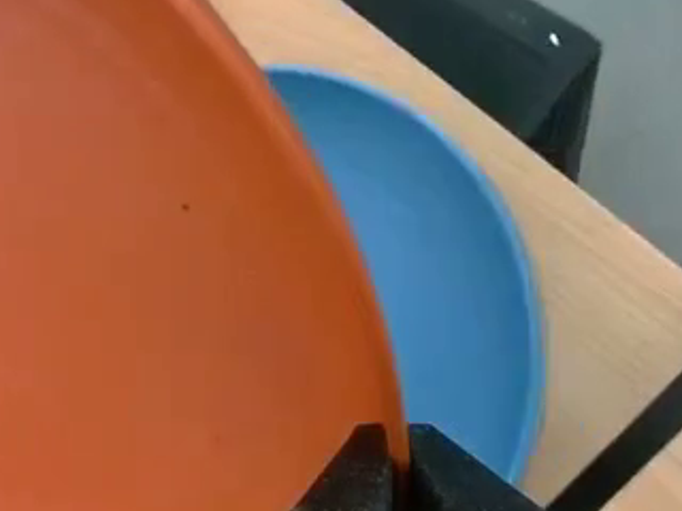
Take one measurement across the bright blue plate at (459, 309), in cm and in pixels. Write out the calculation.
True size: about 12.6 cm
Opposite edges: (365, 85), (521, 467)
Apparent size = sqrt((521 - 365)^2 + (467 - 85)^2) = 413 px
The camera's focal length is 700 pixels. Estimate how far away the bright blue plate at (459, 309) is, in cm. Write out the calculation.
Depth = focal length * true size / apparent size = 700 * 12.6 / 413 = 21.4 cm
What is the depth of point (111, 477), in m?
0.146
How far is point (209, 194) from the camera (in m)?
0.114
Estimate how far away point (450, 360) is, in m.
0.213
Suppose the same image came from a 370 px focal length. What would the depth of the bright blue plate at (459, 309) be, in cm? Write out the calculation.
Depth = focal length * true size / apparent size = 370 * 12.6 / 413 = 11.3 cm
